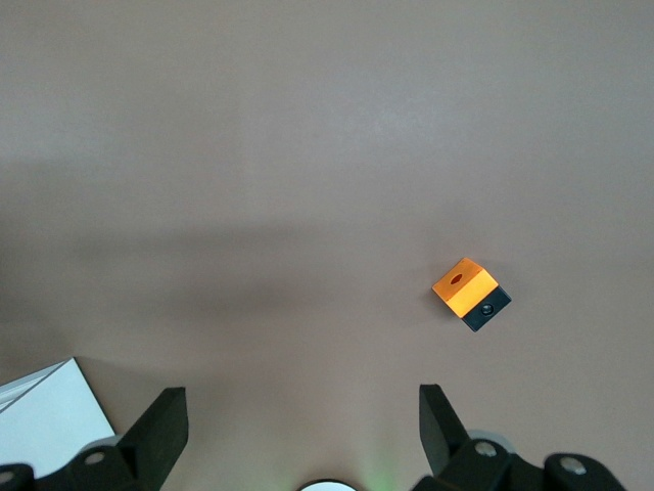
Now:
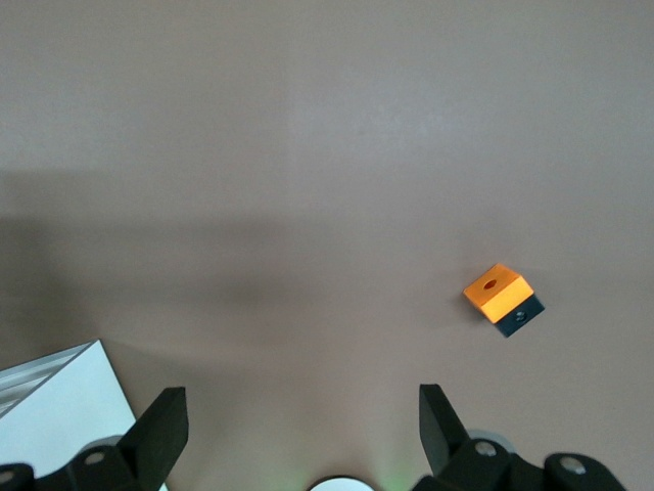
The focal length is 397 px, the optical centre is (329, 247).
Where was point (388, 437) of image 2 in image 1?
[370, 438]
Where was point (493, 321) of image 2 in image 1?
[459, 316]
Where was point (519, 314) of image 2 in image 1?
[486, 307]
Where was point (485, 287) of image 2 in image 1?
[452, 282]
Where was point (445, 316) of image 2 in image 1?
[416, 313]
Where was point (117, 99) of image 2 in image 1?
[72, 119]
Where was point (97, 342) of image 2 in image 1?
[71, 360]
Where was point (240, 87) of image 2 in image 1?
[192, 99]
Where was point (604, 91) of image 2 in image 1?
[557, 77]
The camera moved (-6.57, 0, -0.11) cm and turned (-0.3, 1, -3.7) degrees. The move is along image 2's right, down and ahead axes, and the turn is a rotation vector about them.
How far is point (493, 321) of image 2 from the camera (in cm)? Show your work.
In image 1: (459, 316)
Lens distortion: small
With the camera's turn undone = (459, 316) rotated by (0.3, -1, 3.7) degrees = (447, 321)
Shift in x = 447 - 493 = -46 px
Pixels from centre = 447 - 329 = 118 px
Depth = (focal length × move right - pixels from centre × move ahead) / shift = (397 × (-6.57) - 118 × (-0.11)) / (-46) = (-2608.29 - (-12.98)) / (-46) = -2595.31 / (-46) = 56.4 cm
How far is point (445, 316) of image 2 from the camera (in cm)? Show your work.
In image 1: (416, 313)
Lens distortion: small
With the camera's turn undone = (416, 313) rotated by (0.3, -1, 3.7) degrees = (404, 316)
Shift in x = 404 - 445 = -41 px
Pixels from centre = 404 - 329 = 75 px
Depth = (focal length × move right - pixels from centre × move ahead) / shift = (397 × (-6.57) - 75 × (-0.11)) / (-41) = (-2608.29 - (-8.25)) / (-41) = -2600.04 / (-41) = 63.4 cm
